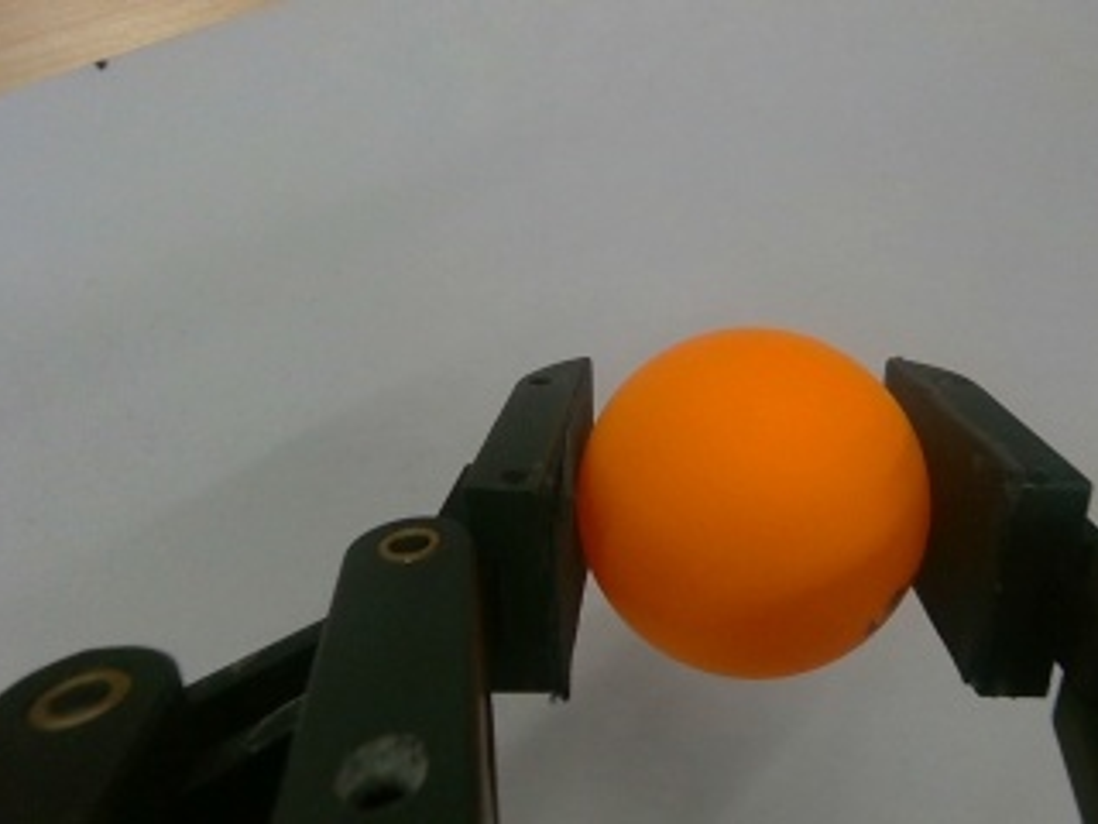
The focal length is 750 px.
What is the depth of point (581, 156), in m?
0.195
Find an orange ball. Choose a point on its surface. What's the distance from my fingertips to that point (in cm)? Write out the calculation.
Where the fingertips would meet: pixel (728, 425), depth ≈ 11.2 cm
Orange ball: pixel (756, 485), depth ≈ 7.6 cm
Ahead = object depth - fingertip depth = 7.6 - 11.2 = -3.6 cm
Right of the fingertips ≈ 0.0 cm
Down from the fingertips ≈ 0.6 cm
Distance = sqrt(ahead^2 + right^2 + down^2) = sqrt((-3.6)^2 + 0.0^2 + 0.6^2) = 3.6 cm
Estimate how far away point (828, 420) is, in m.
0.080
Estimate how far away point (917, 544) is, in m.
0.084
